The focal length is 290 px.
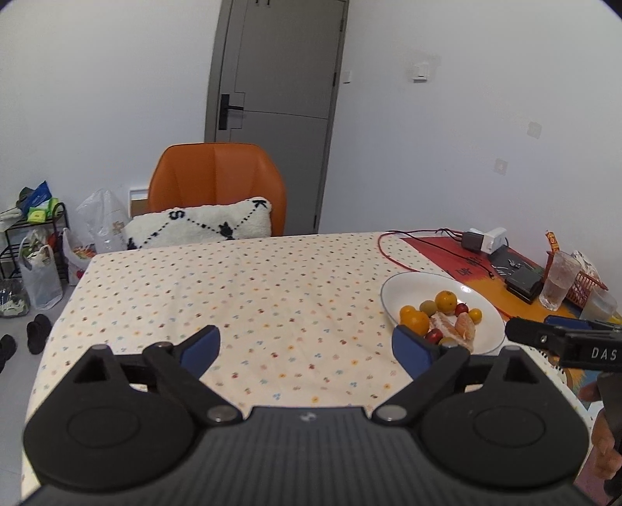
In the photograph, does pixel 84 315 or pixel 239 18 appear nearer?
pixel 84 315

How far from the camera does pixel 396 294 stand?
438 mm

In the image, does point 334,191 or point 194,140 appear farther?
point 334,191

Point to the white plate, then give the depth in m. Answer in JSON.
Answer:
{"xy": [400, 284], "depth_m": 0.453}

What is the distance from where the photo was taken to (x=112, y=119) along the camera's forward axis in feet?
4.363

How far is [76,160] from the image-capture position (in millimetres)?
1328

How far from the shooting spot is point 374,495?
36 mm

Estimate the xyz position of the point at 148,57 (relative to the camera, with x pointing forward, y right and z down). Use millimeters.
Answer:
(1238, -974, -1236)

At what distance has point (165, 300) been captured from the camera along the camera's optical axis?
387mm

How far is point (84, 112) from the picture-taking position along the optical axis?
3.993ft

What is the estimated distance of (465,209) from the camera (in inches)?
40.62

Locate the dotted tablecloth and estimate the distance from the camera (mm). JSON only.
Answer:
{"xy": [241, 288], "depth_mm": 446}

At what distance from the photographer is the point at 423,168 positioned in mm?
1227

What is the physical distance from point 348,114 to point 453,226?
42.91 inches

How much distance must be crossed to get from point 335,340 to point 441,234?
0.618 metres

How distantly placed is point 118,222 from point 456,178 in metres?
1.783

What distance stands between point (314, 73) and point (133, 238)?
5.447 feet

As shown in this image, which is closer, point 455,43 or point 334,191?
point 455,43

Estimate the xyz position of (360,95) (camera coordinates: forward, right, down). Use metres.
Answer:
(1.584, 0.329, -1.032)
